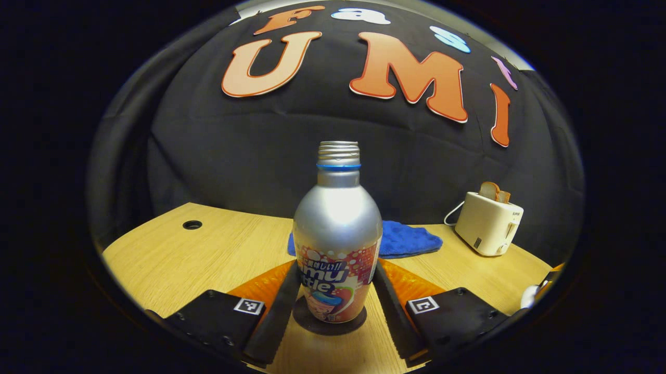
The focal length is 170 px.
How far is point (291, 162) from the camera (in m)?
0.36
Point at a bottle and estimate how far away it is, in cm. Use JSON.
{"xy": [336, 230], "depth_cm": 8.8}
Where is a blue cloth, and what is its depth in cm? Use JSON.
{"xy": [408, 242], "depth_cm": 29.8}
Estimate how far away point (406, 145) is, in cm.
36.3
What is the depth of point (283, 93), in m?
0.31
